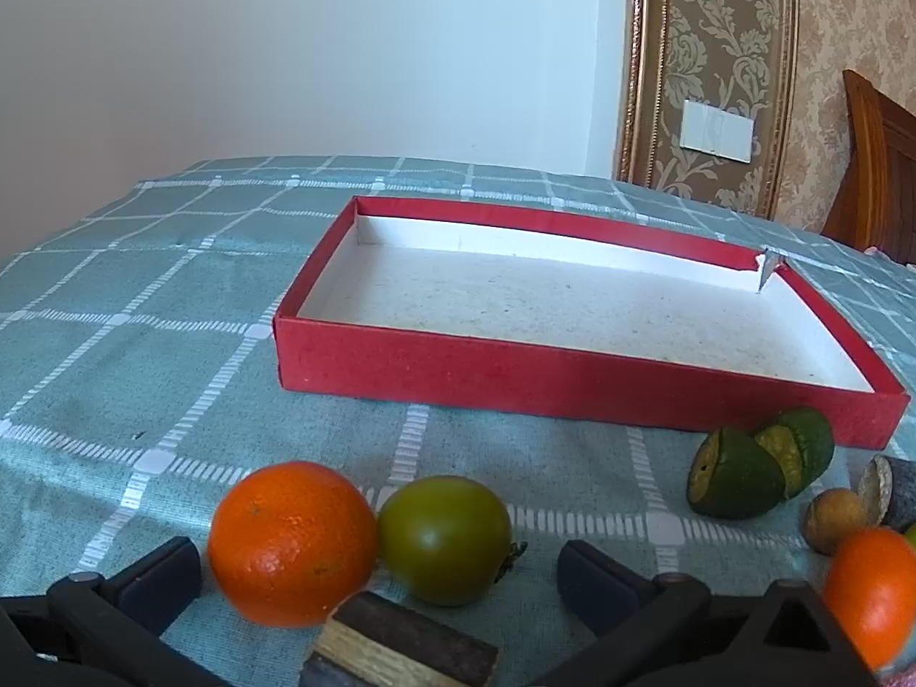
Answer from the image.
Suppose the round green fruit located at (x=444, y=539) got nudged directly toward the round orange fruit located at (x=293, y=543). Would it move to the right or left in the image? left
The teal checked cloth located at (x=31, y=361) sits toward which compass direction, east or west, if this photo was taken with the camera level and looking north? west
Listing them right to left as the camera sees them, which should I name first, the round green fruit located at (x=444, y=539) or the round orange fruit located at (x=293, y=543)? the round green fruit
